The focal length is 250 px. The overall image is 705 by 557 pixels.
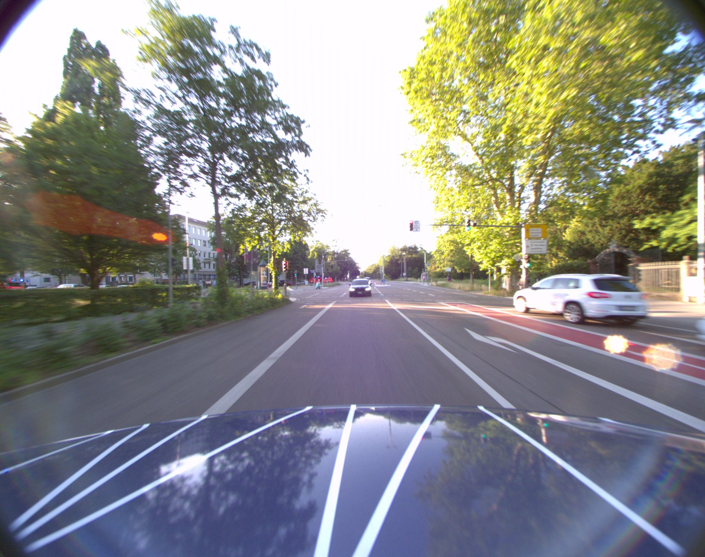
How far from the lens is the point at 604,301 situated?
747cm

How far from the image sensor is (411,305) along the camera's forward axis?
14492 mm

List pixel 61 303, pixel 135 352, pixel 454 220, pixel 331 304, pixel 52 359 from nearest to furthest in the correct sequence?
pixel 52 359 < pixel 135 352 < pixel 61 303 < pixel 331 304 < pixel 454 220

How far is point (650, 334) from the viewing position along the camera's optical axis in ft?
23.4

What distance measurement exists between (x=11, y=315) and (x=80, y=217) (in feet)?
17.6

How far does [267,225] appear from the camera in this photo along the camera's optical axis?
14.3 metres

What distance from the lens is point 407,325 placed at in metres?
8.42

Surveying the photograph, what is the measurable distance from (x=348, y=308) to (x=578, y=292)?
977 cm

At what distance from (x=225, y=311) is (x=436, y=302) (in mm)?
12540

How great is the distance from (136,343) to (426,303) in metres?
13.7

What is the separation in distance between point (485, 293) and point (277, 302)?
1881cm

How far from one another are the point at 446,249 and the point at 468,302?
14.1 meters

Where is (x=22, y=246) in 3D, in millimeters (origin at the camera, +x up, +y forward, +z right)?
(1653, 11705, -15668)

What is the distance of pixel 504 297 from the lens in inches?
789

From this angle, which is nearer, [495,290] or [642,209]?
[495,290]

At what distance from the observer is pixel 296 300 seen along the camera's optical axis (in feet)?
67.2

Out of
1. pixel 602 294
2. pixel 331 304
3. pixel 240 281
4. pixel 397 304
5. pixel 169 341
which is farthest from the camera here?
pixel 240 281

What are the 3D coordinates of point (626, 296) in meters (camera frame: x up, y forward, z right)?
(-0.46, 7.35, 8.08)

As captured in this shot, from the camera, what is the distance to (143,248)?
14085 millimetres

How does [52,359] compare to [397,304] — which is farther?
[397,304]

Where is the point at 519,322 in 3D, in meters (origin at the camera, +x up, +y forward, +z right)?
(-1.51, 9.16, 6.11)

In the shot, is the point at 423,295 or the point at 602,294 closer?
the point at 602,294

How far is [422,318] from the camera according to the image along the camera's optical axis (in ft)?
31.9
